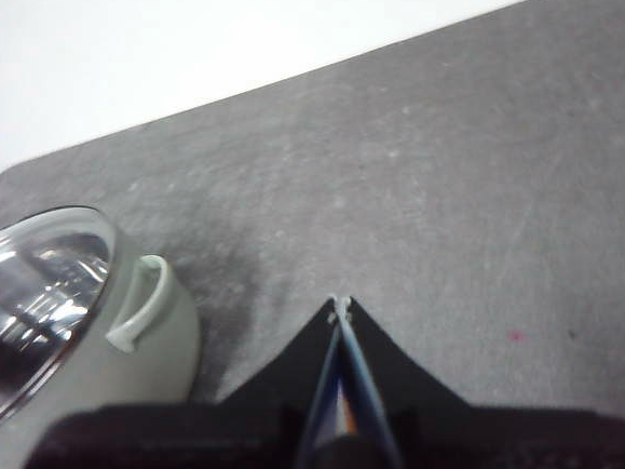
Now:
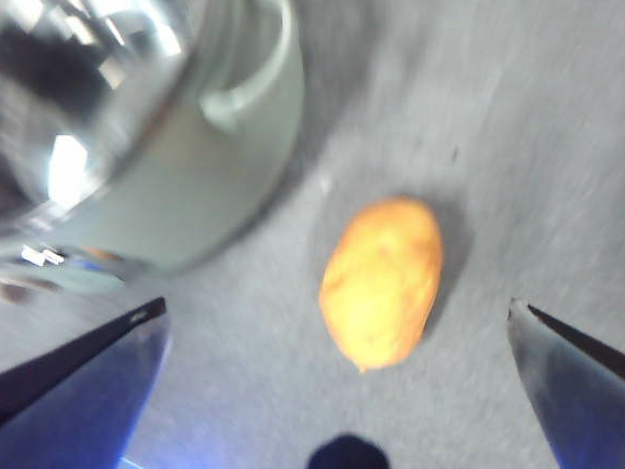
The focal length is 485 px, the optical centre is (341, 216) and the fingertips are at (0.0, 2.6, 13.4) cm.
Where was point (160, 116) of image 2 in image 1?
[73, 341]
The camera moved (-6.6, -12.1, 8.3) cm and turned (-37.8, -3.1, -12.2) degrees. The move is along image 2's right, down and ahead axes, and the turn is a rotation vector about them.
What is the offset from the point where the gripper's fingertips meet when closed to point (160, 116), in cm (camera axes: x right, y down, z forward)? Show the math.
Match in image 1: (73, 341)
Lens distortion: small
With the camera's turn undone = (73, 341) rotated by (37.8, 3.1, 12.2) degrees = (99, -54)
Disparity in y = -54 - 116 = -170 px
Pixels from centre = -54 - 216 = -270 px
Depth = (focal length × move down - pixels from centre × move ahead) / disparity = (485 × (-12.1) - (-270) × 8.3) / (-170) = (-5868.5 - (-2241)) / (-170) = -3627.5 / (-170) = 21.3 cm
Right of the camera = (x - centre x) × depth / focal length = (160 - 341) × 21.3 / 485 = -7.9 cm
Down from the camera = (y - centre y) × depth / focal length = (116 - 216) × 21.3 / 485 = -4.4 cm
Offset = (right, down, depth) - fingertips = (-7.9, -4.4, 21.3) - (0.0, 2.6, 13.4) = (-7.9, -7.0, 7.9) cm
Between the fingers? no
